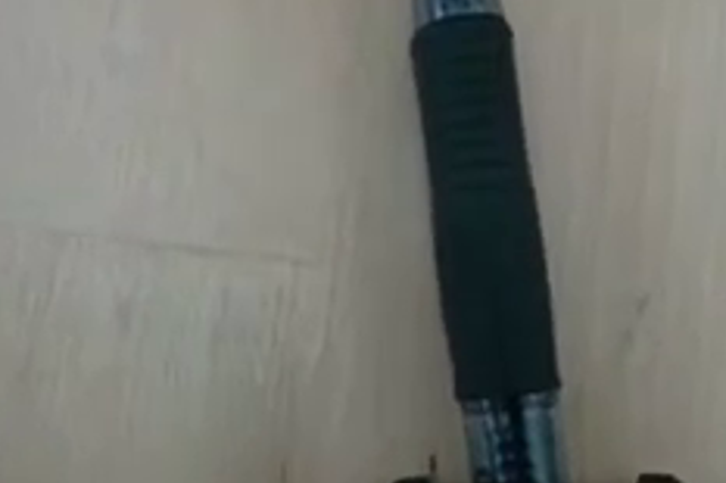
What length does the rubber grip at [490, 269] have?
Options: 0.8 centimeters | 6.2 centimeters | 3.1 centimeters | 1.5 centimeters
3.1 centimeters
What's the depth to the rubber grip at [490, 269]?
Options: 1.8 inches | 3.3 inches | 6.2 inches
3.3 inches
